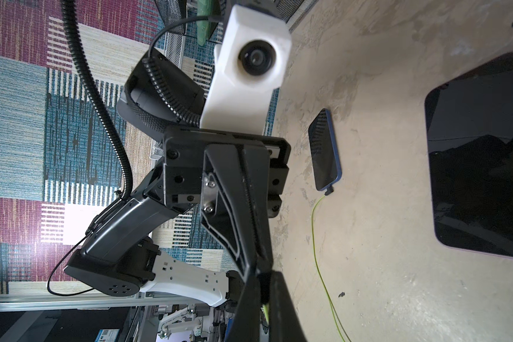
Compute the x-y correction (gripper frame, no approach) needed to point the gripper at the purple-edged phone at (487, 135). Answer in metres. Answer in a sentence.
The gripper should go 0.185 m to the right and 0.041 m up.
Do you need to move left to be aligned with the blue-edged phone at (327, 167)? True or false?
False
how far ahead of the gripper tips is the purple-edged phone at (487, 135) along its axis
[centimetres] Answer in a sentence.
The axial distance from the jaws to the purple-edged phone at (487, 135) is 10.0 cm.
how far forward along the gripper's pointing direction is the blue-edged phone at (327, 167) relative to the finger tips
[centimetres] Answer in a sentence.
Projected onto the approach axis, the distance from the fingertips to the blue-edged phone at (327, 167) comes to 28.2 cm.
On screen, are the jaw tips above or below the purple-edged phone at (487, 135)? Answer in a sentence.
The jaw tips appear below the purple-edged phone at (487, 135) in the photo.
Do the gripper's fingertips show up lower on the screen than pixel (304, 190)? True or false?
True.
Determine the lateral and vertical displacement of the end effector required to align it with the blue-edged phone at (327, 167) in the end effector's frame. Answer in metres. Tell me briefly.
Go 0.117 m to the right and 0.070 m down.
